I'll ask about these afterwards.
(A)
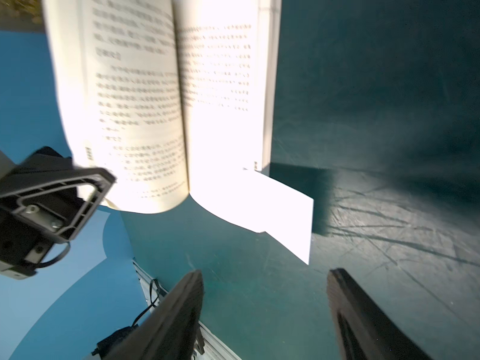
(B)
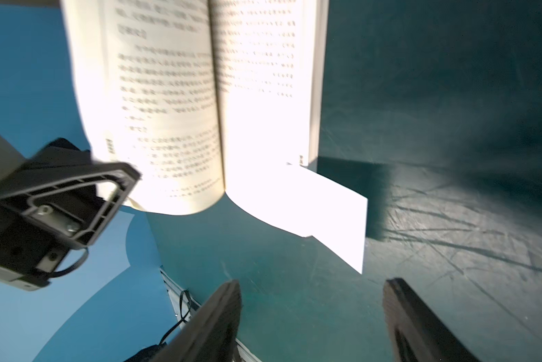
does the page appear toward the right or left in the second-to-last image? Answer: left
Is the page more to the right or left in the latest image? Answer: left
